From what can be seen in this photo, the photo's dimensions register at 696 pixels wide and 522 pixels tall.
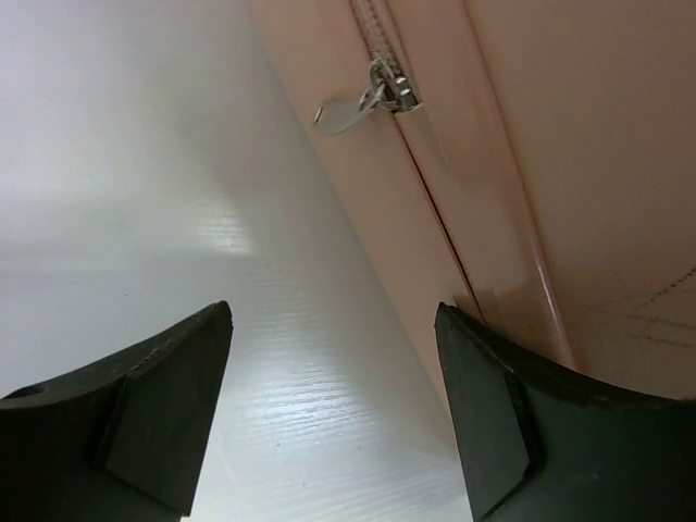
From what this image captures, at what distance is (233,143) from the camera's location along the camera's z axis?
7.75 inches

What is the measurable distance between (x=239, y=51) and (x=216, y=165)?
0.174 ft

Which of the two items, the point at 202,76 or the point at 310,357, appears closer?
the point at 202,76

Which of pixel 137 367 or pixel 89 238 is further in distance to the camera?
pixel 89 238

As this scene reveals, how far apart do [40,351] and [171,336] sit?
10.4 centimetres

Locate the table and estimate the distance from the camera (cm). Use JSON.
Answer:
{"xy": [273, 404], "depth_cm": 22.2}

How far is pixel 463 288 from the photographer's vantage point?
135mm

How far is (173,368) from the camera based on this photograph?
102mm

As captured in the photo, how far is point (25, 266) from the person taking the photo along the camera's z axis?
0.167m

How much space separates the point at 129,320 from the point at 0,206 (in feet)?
0.212

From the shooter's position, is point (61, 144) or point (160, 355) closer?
point (160, 355)

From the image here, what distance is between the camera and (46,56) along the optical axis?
0.529ft

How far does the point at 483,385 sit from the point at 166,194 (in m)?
0.154

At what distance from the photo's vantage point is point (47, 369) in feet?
0.572

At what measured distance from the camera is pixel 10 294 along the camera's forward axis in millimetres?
166

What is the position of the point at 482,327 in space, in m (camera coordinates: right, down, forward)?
(0.036, 0.018, 0.117)

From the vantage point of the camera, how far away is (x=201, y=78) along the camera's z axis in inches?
7.37

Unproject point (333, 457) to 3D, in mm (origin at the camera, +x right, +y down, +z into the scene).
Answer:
(-11, 113, 244)
